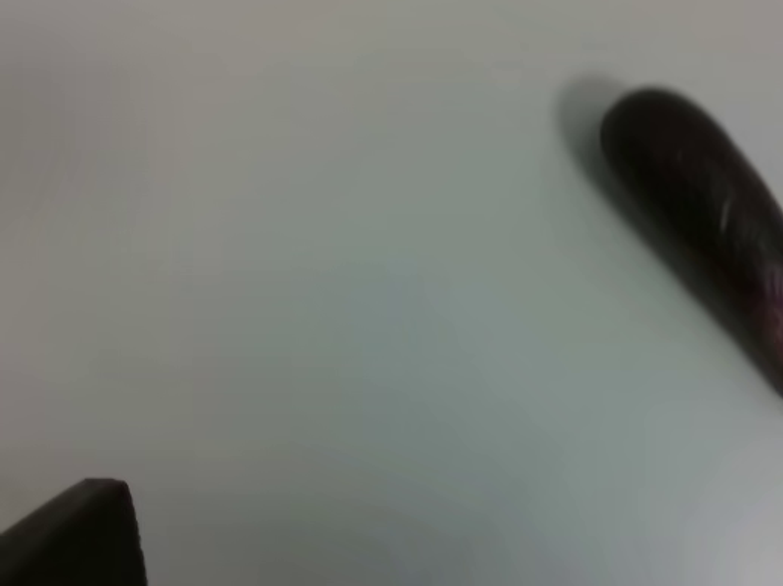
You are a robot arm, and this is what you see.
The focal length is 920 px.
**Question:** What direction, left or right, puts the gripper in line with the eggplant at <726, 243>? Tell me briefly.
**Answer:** The eggplant at <726, 243> lies to the gripper's right.

